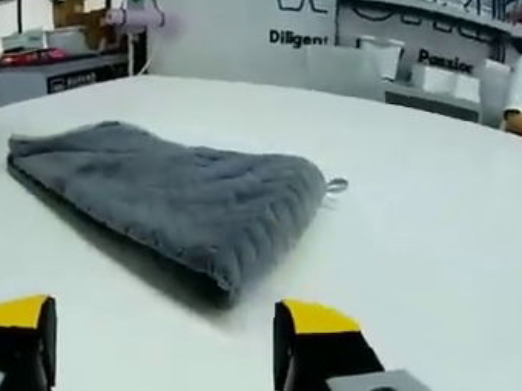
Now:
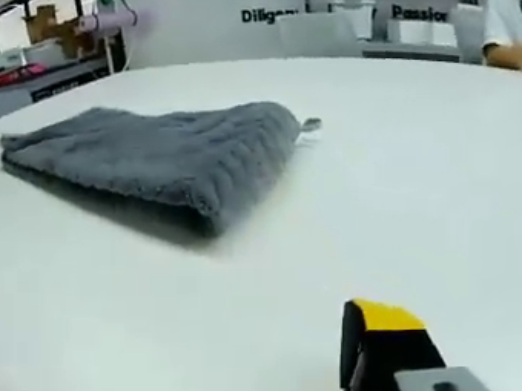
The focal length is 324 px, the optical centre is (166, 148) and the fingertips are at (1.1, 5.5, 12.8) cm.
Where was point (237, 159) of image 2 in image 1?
[263, 226]
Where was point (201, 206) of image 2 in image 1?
[222, 280]
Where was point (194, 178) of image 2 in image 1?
[218, 246]
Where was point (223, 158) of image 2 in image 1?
[249, 225]
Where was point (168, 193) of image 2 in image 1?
[188, 257]
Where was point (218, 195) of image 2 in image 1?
[240, 268]
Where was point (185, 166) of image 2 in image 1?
[208, 225]
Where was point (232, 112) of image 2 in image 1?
[260, 161]
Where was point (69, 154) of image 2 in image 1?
[82, 176]
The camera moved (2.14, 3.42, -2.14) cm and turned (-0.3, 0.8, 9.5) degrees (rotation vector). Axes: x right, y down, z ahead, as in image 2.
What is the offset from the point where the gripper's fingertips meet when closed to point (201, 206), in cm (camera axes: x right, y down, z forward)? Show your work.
In image 1: (222, 280)
Lens distortion: too large to triangulate
Depth by eye ≈ 20.4 cm
Right of the camera = (x - centre x) · depth / focal length = (201 - 166) · 20.4 / 324 = 2.2 cm
Down from the camera = (y - centre y) · depth / focal length = (206 - 148) · 20.4 / 324 = 3.7 cm
From the fingertips = (right, down, depth) - fingertips = (2.2, 3.7, 20.4) - (1.1, 5.5, 12.8) = (1.1, -1.8, 7.6) cm
Would the fingertips close on that exact spot? no
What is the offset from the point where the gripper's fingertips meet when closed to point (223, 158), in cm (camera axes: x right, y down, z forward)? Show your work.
In image 1: (249, 225)
Lens distortion: small
With the camera's turn undone = (249, 225) rotated by (0.3, -0.8, -9.5) degrees = (255, 209)
Shift in y = 209 - 158 = 51 px
Pixels from centre = 209 - 148 = 61 px
Depth = (focal length · move down - pixels from centre · move ahead) / shift = (324 · 3.42 - 61 · (-2.14)) / 51 = (1108.08 - (-130.54)) / 51 = 1238.62 / 51 = 24.3 cm
Right of the camera = (x - centre x) · depth / focal length = (223 - 166) · 24.3 / 324 = 4.3 cm
Down from the camera = (y - centre y) · depth / focal length = (158 - 148) · 24.3 / 324 = 0.8 cm
From the fingertips = (right, down, depth) - fingertips = (4.3, 0.8, 24.3) - (1.1, 5.5, 12.8) = (3.2, -4.7, 11.5) cm
Would the fingertips close on that exact spot? no
